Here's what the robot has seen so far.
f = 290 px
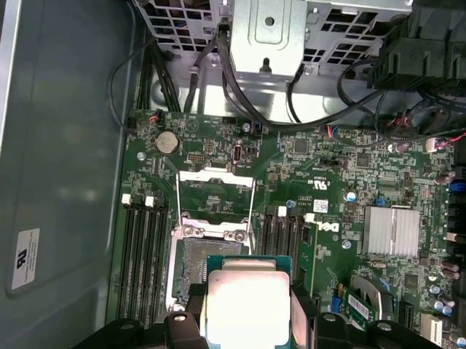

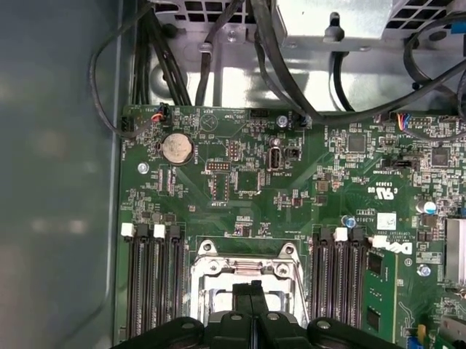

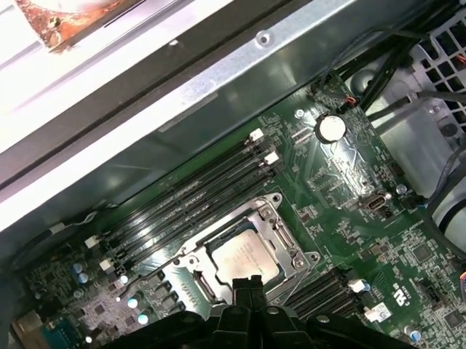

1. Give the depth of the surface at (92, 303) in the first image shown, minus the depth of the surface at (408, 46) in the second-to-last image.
5.4 cm
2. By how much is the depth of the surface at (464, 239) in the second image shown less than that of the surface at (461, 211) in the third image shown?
5.2 cm
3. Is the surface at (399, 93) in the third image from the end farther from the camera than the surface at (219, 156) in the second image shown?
Yes
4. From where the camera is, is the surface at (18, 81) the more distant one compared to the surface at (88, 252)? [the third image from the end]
No
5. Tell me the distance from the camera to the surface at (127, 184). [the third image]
18.8 cm
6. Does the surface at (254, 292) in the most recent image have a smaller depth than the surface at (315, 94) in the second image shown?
Yes
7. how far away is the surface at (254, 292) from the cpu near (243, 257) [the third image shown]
8.3 cm
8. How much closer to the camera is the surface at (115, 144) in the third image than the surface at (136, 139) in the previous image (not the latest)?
11.7 cm
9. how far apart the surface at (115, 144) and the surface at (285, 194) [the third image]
16.7 cm
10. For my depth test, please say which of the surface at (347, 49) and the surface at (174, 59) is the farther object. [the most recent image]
The surface at (347, 49)
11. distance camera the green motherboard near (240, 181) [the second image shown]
19.8 cm
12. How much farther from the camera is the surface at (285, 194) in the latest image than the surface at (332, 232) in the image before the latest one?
3.9 cm
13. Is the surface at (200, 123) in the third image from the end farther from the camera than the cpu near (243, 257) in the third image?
Yes
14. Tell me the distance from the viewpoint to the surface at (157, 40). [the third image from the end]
26.4 cm
